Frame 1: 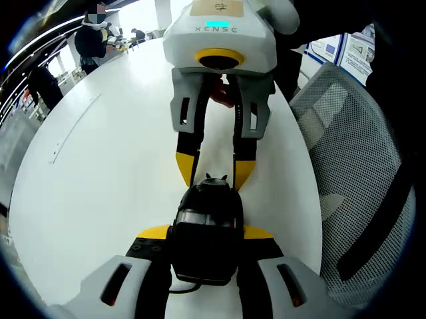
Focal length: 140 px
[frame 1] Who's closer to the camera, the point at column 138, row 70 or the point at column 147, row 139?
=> the point at column 147, row 139
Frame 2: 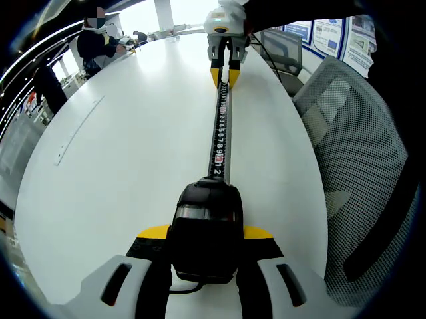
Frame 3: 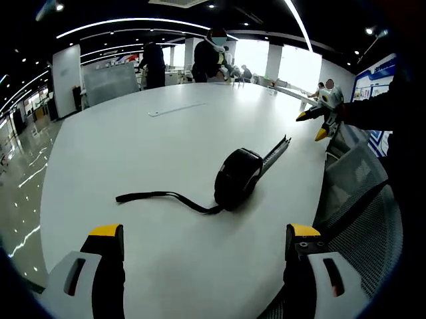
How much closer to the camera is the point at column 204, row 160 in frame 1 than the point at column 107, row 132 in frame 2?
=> 1.6 inches
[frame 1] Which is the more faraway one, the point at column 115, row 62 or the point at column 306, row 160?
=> the point at column 115, row 62
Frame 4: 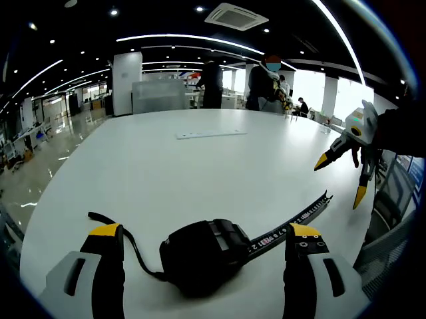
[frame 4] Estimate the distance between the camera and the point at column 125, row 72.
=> about 108.9 inches
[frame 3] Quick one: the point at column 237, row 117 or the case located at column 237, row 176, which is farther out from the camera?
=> the point at column 237, row 117
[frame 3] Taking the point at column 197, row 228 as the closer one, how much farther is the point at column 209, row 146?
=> about 6.5 inches
